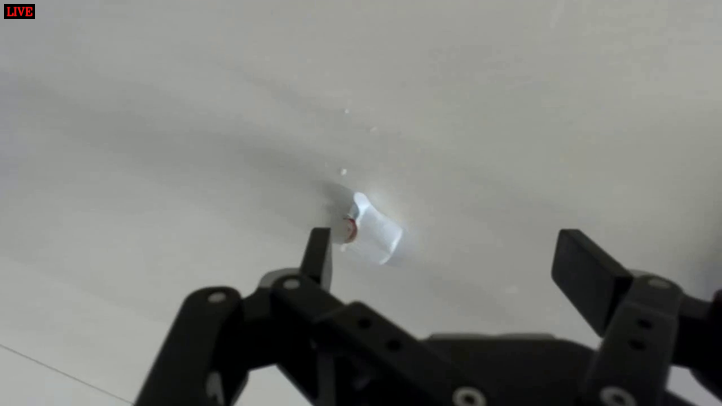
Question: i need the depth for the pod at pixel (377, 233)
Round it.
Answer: 27 centimetres

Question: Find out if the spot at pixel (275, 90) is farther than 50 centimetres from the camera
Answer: No

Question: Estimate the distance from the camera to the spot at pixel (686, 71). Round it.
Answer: 19 centimetres

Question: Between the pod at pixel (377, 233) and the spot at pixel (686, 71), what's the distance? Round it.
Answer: 18 centimetres

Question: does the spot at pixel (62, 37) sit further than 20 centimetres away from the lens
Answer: Yes

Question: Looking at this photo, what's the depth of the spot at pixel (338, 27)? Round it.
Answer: 22 centimetres

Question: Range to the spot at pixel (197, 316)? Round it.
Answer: 10 centimetres

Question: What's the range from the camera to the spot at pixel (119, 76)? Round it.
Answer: 26 centimetres

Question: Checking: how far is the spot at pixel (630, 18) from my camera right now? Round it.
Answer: 18 centimetres

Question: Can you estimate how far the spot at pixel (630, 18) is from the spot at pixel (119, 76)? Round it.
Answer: 29 centimetres

